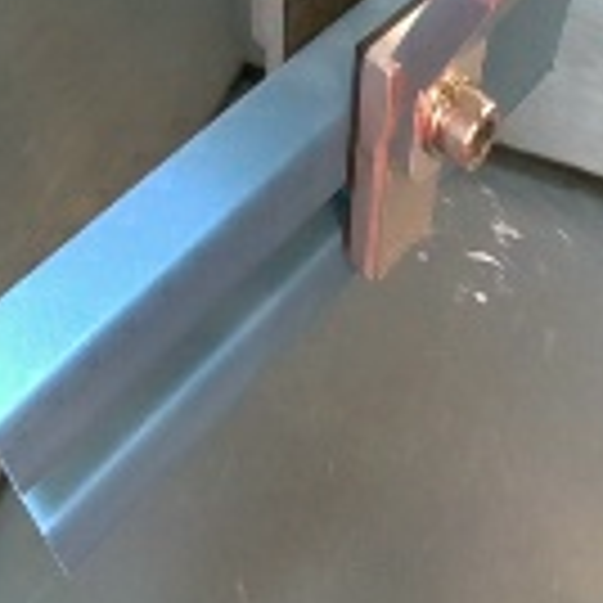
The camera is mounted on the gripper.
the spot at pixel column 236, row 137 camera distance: 0.127 metres
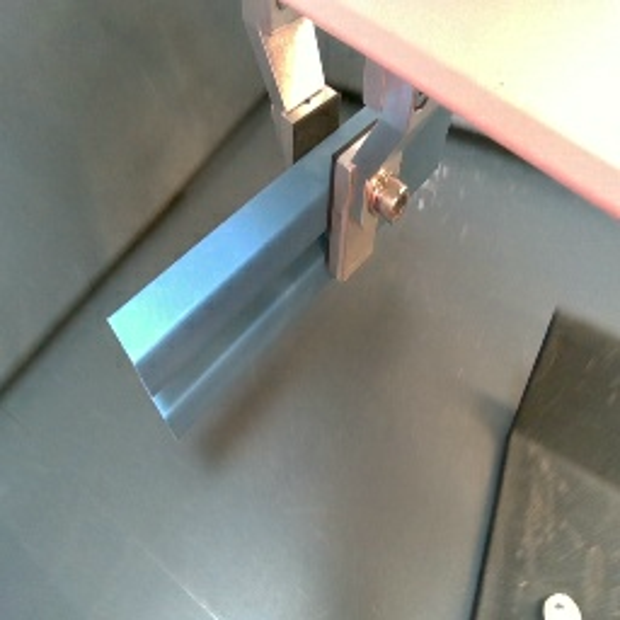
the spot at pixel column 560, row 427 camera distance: 0.147 metres
